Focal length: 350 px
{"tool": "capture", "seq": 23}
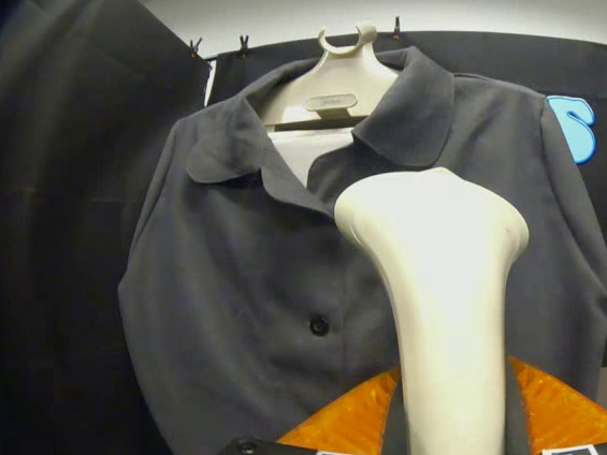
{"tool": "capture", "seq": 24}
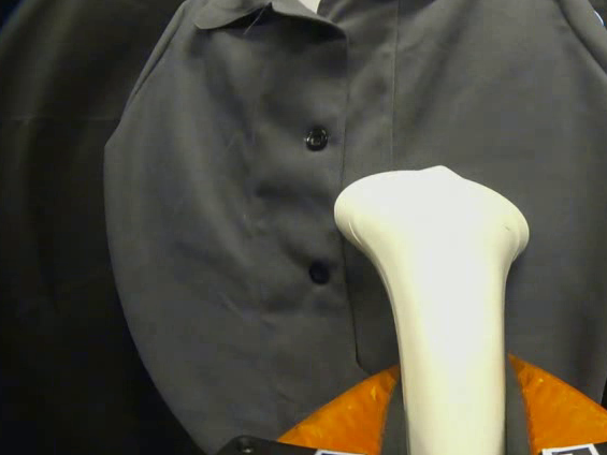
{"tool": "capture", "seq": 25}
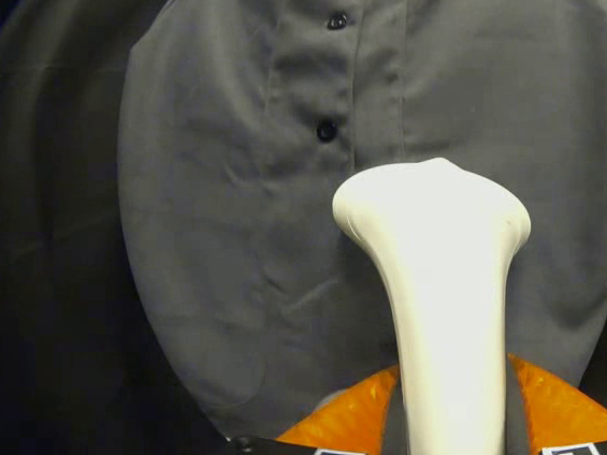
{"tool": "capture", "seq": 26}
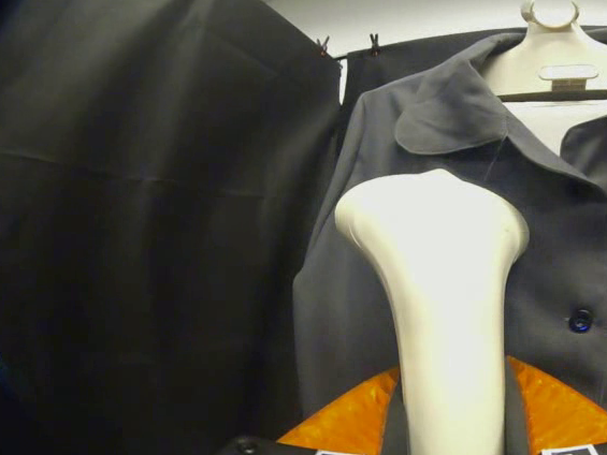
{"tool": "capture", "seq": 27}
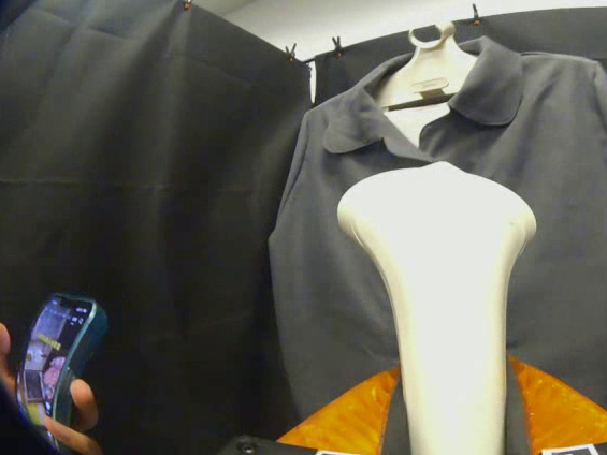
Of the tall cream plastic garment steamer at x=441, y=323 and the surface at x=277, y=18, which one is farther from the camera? The surface at x=277, y=18 sits farther back.
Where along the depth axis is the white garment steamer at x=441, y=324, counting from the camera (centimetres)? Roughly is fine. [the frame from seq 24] About 11 cm from the camera.
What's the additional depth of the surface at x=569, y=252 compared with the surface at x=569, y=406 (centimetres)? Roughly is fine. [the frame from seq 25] Approximately 11 cm.
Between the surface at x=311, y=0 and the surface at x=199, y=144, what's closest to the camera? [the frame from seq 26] I'd say the surface at x=199, y=144.
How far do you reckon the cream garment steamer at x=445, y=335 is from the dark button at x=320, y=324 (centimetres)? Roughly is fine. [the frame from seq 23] It's about 17 cm.
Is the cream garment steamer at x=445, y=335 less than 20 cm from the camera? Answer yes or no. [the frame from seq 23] yes
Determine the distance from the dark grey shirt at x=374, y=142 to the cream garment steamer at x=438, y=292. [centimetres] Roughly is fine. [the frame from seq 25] ~15 cm
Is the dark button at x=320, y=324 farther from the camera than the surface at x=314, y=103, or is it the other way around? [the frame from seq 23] The surface at x=314, y=103, by depth.
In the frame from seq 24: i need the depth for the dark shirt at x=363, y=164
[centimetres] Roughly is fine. 23 cm, roughly.
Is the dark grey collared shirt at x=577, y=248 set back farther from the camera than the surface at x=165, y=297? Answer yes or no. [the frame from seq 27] no
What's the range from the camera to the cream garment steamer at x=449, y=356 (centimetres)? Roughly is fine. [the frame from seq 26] It's about 10 cm away.
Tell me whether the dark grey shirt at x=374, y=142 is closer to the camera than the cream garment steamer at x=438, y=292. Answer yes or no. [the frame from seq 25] no
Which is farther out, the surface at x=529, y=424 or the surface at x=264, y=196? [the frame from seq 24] Looks like the surface at x=264, y=196.
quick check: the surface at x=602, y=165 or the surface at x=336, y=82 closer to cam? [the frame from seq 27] Closer: the surface at x=602, y=165
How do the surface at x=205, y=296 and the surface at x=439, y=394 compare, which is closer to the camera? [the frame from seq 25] The surface at x=439, y=394 is closer.
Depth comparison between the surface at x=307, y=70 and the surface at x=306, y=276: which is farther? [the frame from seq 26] I'd go with the surface at x=307, y=70.
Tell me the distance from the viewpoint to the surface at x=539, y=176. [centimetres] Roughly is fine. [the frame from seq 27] Estimated at 27 cm.
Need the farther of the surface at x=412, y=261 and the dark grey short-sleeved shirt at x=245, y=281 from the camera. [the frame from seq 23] The dark grey short-sleeved shirt at x=245, y=281 sits farther back.
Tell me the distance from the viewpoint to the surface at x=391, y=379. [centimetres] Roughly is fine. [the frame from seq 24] Roughly 12 cm from the viewpoint.
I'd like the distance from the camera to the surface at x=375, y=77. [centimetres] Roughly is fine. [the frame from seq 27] 42 cm, roughly.
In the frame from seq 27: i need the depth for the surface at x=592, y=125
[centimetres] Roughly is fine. The surface at x=592, y=125 sits about 25 cm away.
